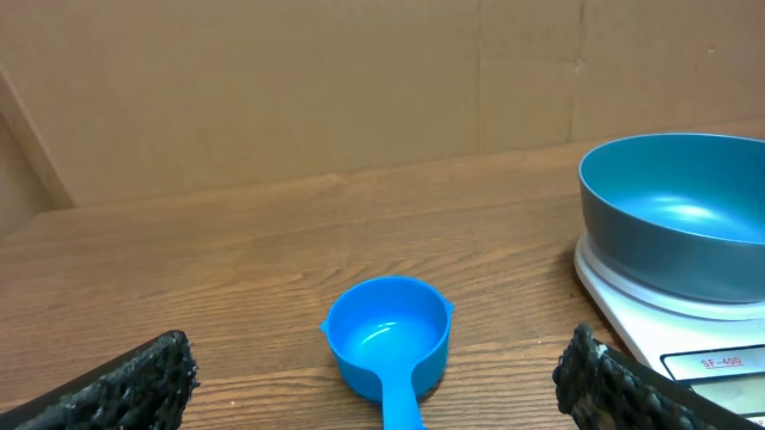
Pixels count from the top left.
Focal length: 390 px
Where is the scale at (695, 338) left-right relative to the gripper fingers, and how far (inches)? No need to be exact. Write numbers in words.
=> Right by eight inches
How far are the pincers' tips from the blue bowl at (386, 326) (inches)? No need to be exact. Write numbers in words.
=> Nine inches
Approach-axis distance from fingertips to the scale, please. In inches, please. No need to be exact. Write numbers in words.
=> Five inches
